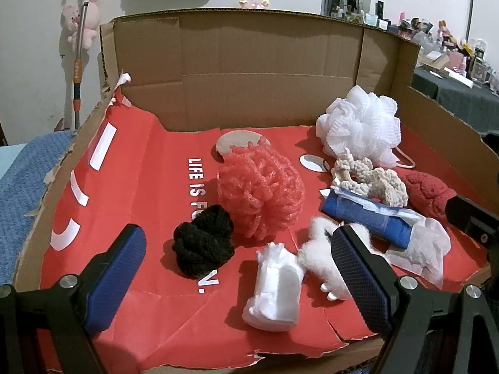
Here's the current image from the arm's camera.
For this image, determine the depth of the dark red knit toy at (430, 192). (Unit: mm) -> 178 mm
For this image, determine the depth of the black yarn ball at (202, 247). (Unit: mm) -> 139 mm
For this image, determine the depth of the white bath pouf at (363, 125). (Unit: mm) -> 228 mm
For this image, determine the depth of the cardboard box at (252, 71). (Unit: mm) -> 270 mm
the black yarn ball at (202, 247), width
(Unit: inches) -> 1.6 in
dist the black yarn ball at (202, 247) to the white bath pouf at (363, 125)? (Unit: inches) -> 7.3 in
